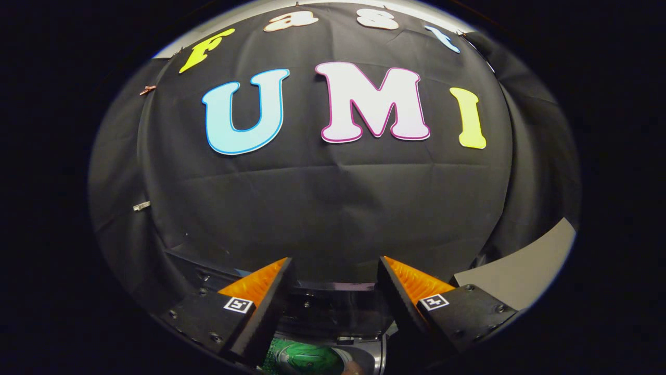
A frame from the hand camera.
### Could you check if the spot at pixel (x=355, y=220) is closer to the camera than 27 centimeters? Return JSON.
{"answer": false}

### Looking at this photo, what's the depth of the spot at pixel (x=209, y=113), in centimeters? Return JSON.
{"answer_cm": 39.3}

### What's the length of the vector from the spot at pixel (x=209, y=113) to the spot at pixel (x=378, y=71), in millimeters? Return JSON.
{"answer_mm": 587}

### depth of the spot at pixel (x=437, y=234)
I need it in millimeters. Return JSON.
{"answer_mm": 586}

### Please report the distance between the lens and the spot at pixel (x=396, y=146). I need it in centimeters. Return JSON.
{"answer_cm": 48.5}

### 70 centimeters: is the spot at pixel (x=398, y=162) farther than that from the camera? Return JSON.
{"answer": false}

